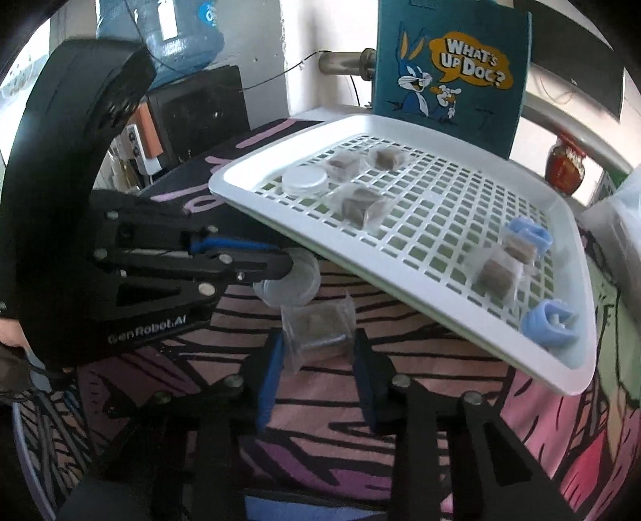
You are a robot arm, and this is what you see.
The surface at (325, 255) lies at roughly 0.128 m from the camera.
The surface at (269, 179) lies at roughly 0.219 m from the camera.
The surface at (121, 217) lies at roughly 0.099 m from the camera.
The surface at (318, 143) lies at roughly 0.257 m from the camera.
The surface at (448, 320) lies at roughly 0.096 m from the camera.
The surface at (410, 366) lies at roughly 0.116 m from the camera.
